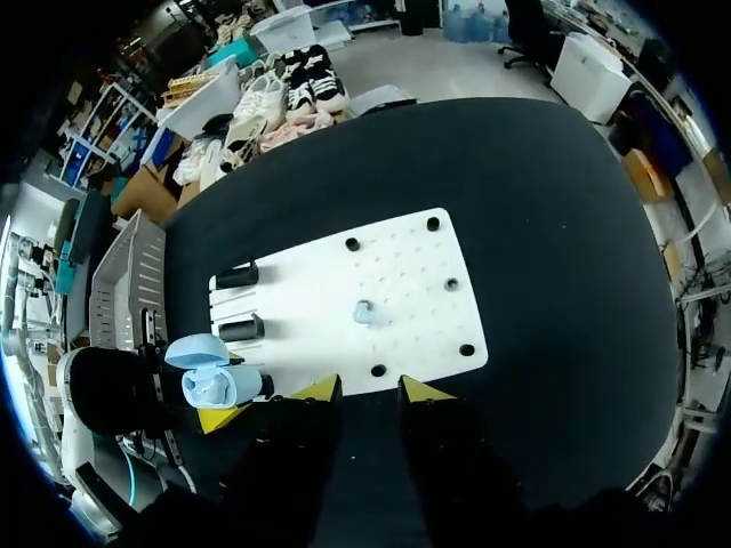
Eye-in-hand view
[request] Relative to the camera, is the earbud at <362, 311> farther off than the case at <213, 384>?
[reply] yes
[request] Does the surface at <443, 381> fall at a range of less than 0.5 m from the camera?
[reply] yes
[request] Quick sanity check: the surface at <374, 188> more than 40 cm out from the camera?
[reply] no
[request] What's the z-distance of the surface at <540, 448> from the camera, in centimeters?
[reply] 16.6 cm
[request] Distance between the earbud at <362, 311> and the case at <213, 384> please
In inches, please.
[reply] 4.9 in
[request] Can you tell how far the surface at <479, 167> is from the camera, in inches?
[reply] 9.3 in
